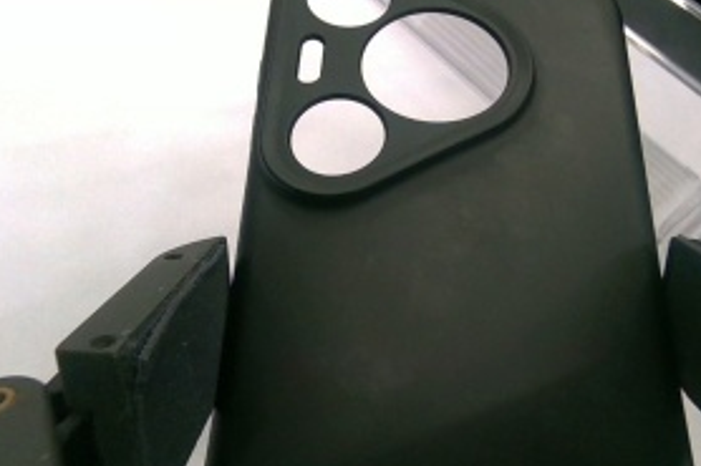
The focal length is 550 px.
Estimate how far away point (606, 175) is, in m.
0.094
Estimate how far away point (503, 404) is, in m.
0.080
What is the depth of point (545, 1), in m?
0.108
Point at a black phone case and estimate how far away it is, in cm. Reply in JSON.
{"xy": [450, 421], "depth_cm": 7.9}
